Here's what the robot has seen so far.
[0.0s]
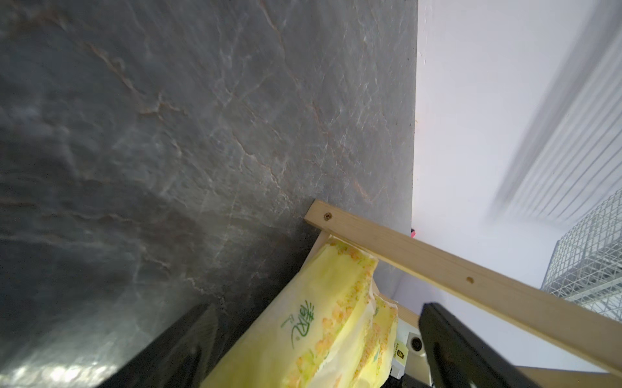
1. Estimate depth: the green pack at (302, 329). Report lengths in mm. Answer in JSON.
{"result_mm": 116}
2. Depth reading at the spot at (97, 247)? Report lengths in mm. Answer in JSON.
{"result_mm": 79}
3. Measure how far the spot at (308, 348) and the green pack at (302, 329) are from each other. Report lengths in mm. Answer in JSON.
{"result_mm": 9}
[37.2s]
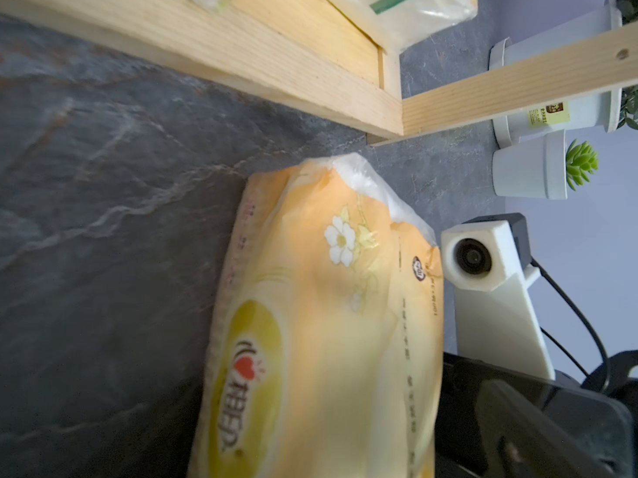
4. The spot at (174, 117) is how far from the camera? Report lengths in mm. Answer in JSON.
{"result_mm": 99}
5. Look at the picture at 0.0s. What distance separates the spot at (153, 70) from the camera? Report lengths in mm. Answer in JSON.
{"result_mm": 78}
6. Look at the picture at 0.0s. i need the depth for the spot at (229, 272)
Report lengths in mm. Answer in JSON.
{"result_mm": 131}
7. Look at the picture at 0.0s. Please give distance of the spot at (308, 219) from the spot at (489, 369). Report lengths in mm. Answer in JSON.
{"result_mm": 130}
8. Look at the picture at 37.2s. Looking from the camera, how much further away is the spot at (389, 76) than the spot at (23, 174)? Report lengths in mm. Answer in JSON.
{"result_mm": 78}
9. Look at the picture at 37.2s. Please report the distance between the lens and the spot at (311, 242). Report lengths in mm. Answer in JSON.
{"result_mm": 89}
